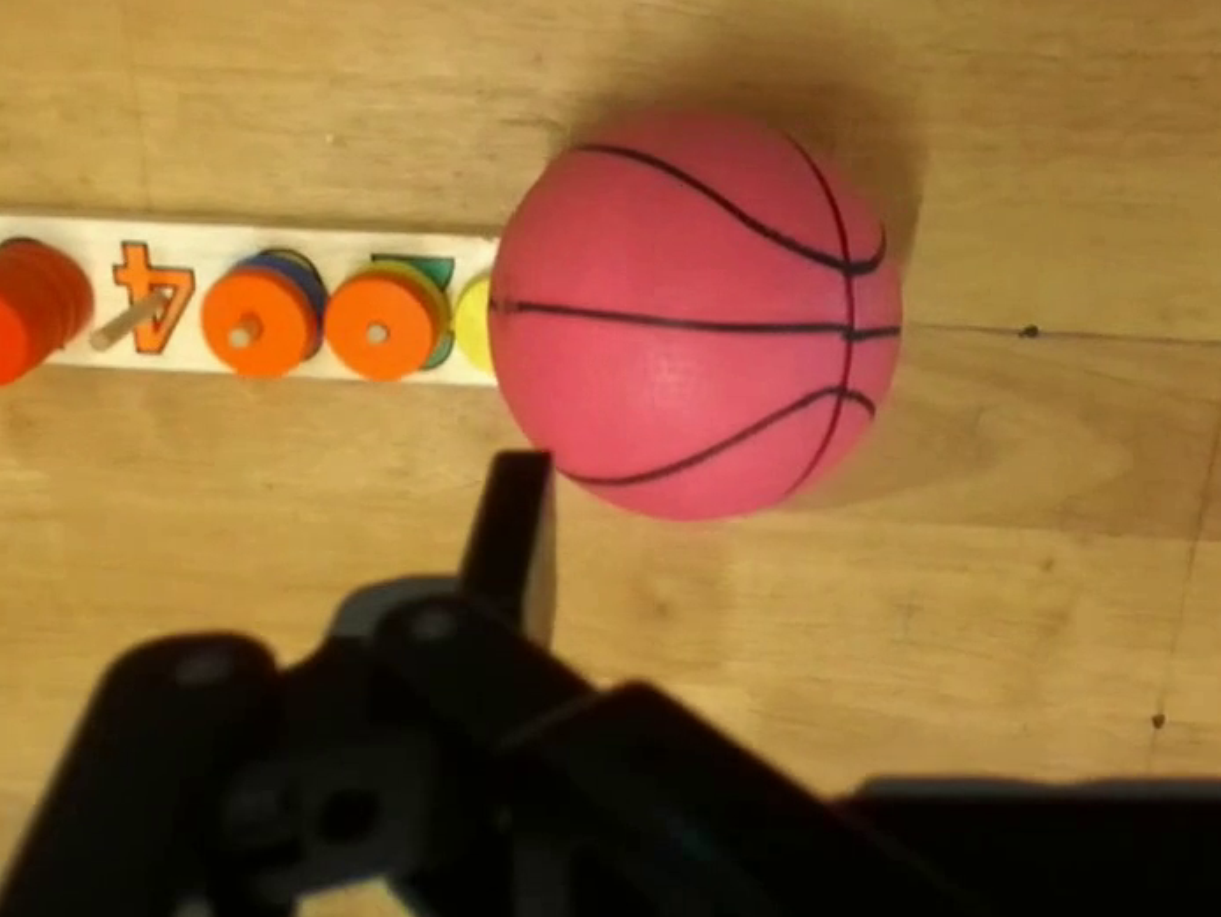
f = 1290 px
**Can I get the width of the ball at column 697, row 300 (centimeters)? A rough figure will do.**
11 cm.

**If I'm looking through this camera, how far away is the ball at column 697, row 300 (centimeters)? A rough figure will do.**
32 cm.

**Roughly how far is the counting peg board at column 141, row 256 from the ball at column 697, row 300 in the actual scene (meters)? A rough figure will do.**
0.22 m.

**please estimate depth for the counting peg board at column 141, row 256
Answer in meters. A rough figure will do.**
0.44 m.

